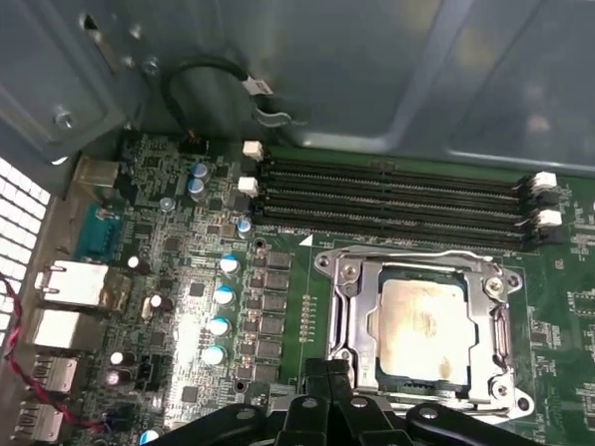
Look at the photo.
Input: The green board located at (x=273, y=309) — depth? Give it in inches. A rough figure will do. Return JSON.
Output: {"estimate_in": 7}
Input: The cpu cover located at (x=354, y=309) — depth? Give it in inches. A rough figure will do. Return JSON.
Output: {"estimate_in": 7}
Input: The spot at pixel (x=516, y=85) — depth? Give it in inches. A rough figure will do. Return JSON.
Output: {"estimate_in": 6}
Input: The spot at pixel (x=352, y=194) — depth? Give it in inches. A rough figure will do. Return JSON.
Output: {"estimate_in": 8}
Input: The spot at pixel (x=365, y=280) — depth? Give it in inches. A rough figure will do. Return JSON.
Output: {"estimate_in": 7}
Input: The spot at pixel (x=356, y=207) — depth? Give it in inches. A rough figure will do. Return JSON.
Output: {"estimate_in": 8}
